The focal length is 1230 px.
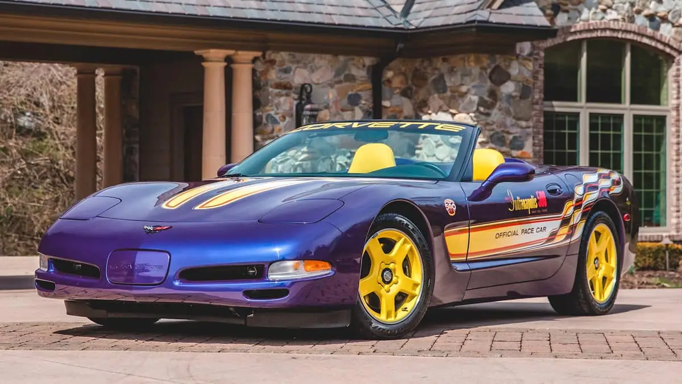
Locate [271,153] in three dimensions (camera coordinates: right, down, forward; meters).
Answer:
(-0.47, -0.26, 8.30)

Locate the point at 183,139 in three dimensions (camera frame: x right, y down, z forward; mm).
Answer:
(-2285, -766, 17891)

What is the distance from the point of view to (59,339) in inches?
266

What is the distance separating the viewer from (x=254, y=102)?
50.9 feet

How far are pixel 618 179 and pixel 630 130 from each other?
8.31 m

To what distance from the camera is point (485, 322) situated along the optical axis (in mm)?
8094

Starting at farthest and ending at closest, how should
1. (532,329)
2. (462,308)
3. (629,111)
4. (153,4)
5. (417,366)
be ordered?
(629,111) > (153,4) > (462,308) > (532,329) > (417,366)

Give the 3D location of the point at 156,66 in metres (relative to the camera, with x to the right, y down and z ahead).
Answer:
(-2.70, -1.84, 18.06)

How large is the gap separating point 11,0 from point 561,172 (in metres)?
6.77

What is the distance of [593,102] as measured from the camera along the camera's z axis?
1695 cm

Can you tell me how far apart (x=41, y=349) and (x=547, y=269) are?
350 centimetres

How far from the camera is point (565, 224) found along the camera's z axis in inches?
330

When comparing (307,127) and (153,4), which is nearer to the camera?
(307,127)

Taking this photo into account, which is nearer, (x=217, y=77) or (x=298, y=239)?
(x=298, y=239)

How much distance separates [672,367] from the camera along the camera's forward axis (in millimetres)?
5766

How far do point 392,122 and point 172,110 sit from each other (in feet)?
32.6

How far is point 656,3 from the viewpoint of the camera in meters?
17.1

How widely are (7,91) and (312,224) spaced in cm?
2161

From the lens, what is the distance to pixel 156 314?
669 cm

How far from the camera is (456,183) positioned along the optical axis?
7.58m

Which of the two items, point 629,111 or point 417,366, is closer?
point 417,366

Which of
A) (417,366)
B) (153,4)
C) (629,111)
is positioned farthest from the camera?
(629,111)

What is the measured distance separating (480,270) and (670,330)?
1.23 metres
